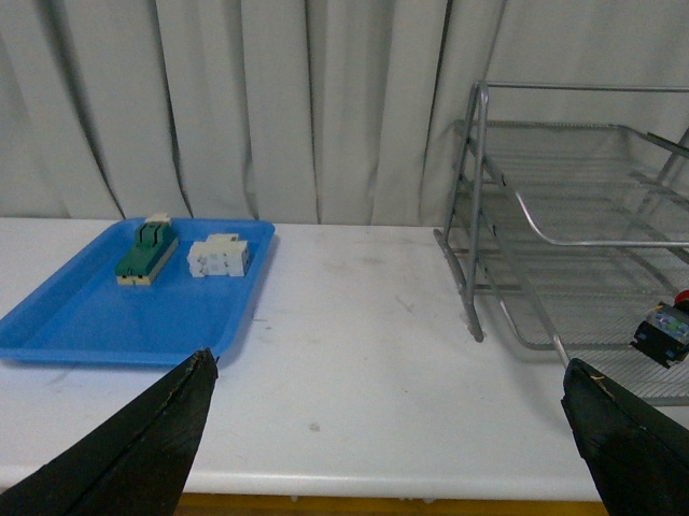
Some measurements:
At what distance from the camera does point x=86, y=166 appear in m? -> 0.689
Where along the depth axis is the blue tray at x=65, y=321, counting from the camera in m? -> 0.523
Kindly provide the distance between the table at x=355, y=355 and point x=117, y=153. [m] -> 0.501
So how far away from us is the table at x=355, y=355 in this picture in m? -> 0.481
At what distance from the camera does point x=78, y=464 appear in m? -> 0.064
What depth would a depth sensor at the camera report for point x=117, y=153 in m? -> 0.673
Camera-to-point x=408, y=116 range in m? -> 0.625
